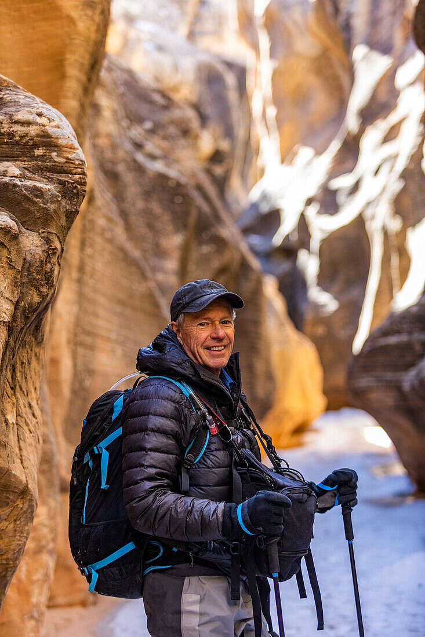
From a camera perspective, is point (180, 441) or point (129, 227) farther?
point (129, 227)

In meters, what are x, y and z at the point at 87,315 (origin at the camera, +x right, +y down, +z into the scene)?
(-1.09, -0.03, 4.78)

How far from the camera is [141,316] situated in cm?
564

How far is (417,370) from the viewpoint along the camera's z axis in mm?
6180

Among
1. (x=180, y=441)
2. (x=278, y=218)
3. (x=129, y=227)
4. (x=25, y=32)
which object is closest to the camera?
(x=180, y=441)

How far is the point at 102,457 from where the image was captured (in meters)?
1.82

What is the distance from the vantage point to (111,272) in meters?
5.18

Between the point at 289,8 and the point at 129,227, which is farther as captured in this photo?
the point at 289,8

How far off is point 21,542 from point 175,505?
37.8 inches

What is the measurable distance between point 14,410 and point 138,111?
7489 mm

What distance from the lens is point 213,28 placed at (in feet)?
95.0

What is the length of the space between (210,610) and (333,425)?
50.9ft

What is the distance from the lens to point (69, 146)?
6.99 feet

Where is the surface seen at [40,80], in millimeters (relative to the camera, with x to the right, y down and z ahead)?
(-1169, -1625, 3727)

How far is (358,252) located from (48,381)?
57.1ft

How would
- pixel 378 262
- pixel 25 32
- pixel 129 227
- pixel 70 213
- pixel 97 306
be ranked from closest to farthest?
1. pixel 70 213
2. pixel 25 32
3. pixel 97 306
4. pixel 129 227
5. pixel 378 262

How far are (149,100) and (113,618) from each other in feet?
24.9

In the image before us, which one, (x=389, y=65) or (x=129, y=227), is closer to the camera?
(x=129, y=227)

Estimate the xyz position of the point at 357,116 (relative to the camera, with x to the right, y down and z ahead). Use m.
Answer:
(5.41, -7.56, 20.41)

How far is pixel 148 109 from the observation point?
29.0 ft

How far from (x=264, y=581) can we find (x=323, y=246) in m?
19.7

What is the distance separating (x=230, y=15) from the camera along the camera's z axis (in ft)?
95.3

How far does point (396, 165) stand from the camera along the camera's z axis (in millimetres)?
18234
